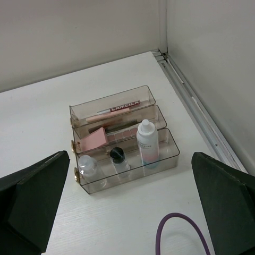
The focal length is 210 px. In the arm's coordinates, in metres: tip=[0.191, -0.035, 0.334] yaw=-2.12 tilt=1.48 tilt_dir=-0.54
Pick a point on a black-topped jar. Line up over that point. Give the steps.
Black-topped jar: pixel (117, 155)
Spot straight below the gripper: (150, 234)
Error right in the image ≈ -0.055 m
Error up in the image ≈ 0.135 m
Image right, in the arm's axes = (cos(yaw), sin(yaw)) = (cos(-2.12), sin(-2.12)) = (-0.522, -0.853)
Image up, in the arm's axes = (-sin(yaw), cos(yaw)) = (0.853, -0.522)
Move = error right · image right + error up · image up = -0.055 · (-0.522, -0.853) + 0.135 · (0.853, -0.522) = (0.144, -0.024) m
Goal = tip + move = (0.191, -0.035) + (0.144, -0.024) = (0.335, -0.059) m
Distance to move = √(0.144² + (-0.024)²) = 0.146 m
Lined up before the move (within 0.02 m)? 0.146 ≥ 0.02, so no
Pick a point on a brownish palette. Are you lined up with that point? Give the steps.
Brownish palette: pixel (123, 136)
Spot straight below the gripper: (150, 234)
Error right in the image ≈ -0.056 m
Error up in the image ≈ 0.228 m
Image right, in the arm's axes = (cos(yaw), sin(yaw)) = (cos(-2.12), sin(-2.12)) = (-0.522, -0.853)
Image up, in the arm's axes = (-sin(yaw), cos(yaw)) = (0.853, -0.522)
Move = error right · image right + error up · image up = -0.056 · (-0.522, -0.853) + 0.228 · (0.853, -0.522) = (0.224, -0.071) m
Goal = tip + move = (0.191, -0.035) + (0.224, -0.071) = (0.415, -0.106) m
Distance to move = √(0.224² + (-0.071)²) = 0.235 m
Lined up (within 0.02 m)? 0.235 ≥ 0.02, so no
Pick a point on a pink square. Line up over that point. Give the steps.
Pink square: pixel (94, 139)
Spot straight below the gripper: (150, 234)
Error right in the image ≈ -0.129 m
Error up in the image ≈ 0.218 m
Image right, in the arm's axes = (cos(yaw), sin(yaw)) = (cos(-2.12), sin(-2.12)) = (-0.522, -0.853)
Image up, in the arm's axes = (-sin(yaw), cos(yaw)) = (0.853, -0.522)
Move = error right · image right + error up · image up = -0.129 · (-0.522, -0.853) + 0.218 · (0.853, -0.522) = (0.253, -0.004) m
Goal = tip + move = (0.191, -0.035) + (0.253, -0.004) = (0.444, -0.039) m
Distance to move = √(0.253² + (-0.004)²) = 0.253 m
Lined up before the move (within 0.02 m)? 0.253 ≥ 0.02, so no
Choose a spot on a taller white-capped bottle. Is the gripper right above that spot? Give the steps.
Taller white-capped bottle: pixel (148, 142)
Spot straight below the gripper: (150, 234)
Error right in the image ≈ 0.009 m
Error up in the image ≈ 0.145 m
Image right, in the arm's axes = (cos(yaw), sin(yaw)) = (cos(-2.12), sin(-2.12)) = (-0.522, -0.853)
Image up, in the arm's axes = (-sin(yaw), cos(yaw)) = (0.853, -0.522)
Move = error right · image right + error up · image up = 0.009 · (-0.522, -0.853) + 0.145 · (0.853, -0.522) = (0.119, -0.083) m
Goal = tip + move = (0.191, -0.035) + (0.119, -0.083) = (0.310, -0.118) m
Distance to move = √(0.119² + (-0.083)²) = 0.145 m
Lined up (within 0.02 m)? 0.145 ≥ 0.02, so no
